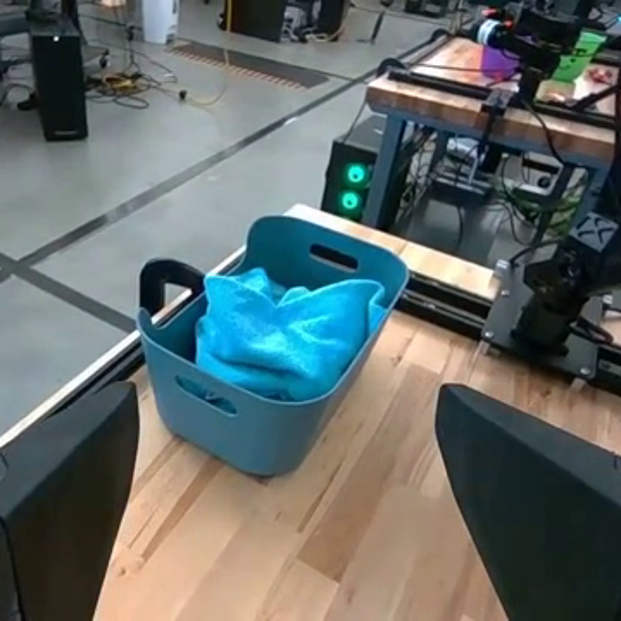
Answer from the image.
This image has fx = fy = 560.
Query: Is the light blue towel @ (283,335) less than 8 inches from the gripper's fingertips?
Result: No
